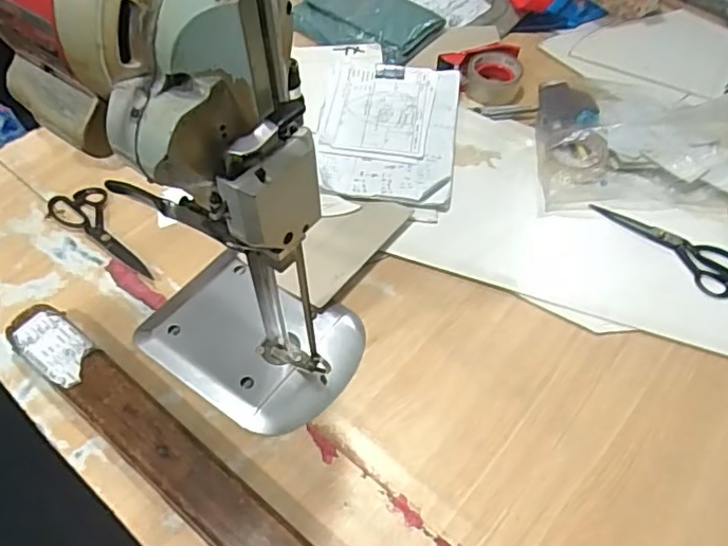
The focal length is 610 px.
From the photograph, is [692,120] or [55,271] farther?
[692,120]

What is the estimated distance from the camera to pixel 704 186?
902mm

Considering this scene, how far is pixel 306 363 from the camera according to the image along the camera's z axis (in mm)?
730

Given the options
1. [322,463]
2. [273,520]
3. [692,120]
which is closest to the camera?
[273,520]

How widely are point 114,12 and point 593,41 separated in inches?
39.72

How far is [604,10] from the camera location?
1169 mm

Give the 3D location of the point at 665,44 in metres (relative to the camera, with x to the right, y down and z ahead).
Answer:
(0.556, -0.421, 1.127)

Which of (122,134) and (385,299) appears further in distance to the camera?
(385,299)

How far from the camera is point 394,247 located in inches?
32.98

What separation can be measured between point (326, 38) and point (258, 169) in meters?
0.781

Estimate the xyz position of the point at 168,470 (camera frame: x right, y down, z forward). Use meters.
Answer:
(-0.196, 0.199, 0.615)

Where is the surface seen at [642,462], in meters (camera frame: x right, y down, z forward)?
(0.302, 0.206, 0.661)

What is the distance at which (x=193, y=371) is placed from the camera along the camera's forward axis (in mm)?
738

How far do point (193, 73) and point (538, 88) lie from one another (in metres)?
0.821

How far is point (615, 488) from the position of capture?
647 mm

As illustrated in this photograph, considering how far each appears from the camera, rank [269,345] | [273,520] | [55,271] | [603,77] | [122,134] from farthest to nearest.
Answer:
1. [603,77]
2. [55,271]
3. [269,345]
4. [273,520]
5. [122,134]

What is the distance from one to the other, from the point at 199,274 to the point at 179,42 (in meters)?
0.499

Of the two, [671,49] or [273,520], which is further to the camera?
[671,49]

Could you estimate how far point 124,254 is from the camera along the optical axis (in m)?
0.842

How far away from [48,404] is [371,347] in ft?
1.260

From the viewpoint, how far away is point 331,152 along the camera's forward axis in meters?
0.926

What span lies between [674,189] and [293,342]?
1.984 ft

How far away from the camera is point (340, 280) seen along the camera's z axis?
2.540 feet
